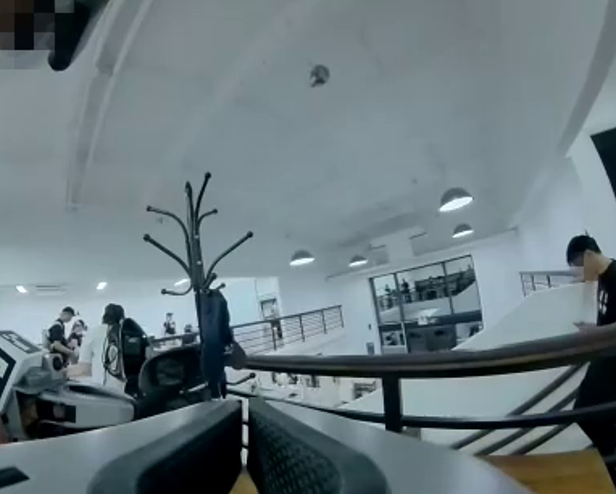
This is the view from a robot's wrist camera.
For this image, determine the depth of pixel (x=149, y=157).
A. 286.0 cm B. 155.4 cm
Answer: A
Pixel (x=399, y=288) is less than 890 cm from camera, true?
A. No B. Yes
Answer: B
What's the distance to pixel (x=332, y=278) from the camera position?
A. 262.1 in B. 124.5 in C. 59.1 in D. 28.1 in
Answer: A
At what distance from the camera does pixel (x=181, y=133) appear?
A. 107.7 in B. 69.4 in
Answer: A
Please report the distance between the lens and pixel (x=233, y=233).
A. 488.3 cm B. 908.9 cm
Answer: A
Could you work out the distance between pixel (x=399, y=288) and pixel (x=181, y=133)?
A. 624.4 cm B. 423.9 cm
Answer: A
